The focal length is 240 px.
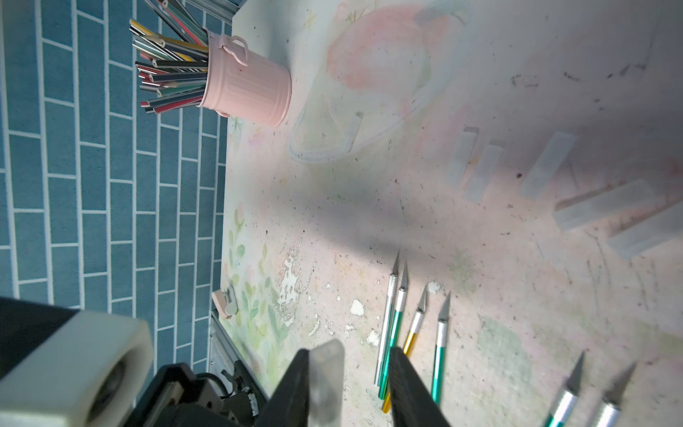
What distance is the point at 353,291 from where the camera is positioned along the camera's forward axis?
28.5cm

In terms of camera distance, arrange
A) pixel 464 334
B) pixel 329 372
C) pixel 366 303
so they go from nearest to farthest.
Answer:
pixel 329 372 < pixel 464 334 < pixel 366 303

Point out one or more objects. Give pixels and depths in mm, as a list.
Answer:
- protective cap (325, 369): 82 mm

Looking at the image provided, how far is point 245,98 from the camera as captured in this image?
1.119 ft

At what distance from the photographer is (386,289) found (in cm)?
25.1

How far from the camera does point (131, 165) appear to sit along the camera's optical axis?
0.514m

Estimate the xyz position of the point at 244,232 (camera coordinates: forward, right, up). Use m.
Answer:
(0.514, -0.212, -0.022)

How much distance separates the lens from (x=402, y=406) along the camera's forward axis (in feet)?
0.238

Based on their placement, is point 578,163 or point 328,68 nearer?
point 578,163

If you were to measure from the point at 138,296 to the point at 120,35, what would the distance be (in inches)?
20.28

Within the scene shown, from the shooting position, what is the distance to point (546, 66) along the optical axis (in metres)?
0.158

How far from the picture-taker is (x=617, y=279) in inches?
5.39

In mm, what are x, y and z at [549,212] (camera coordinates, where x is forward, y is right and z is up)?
(158, 135, 5)

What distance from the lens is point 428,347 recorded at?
22.0 cm

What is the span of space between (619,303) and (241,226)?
55.1cm

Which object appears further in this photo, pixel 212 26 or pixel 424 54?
pixel 212 26

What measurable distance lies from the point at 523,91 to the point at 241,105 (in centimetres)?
33.4

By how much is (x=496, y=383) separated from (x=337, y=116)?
0.963 ft
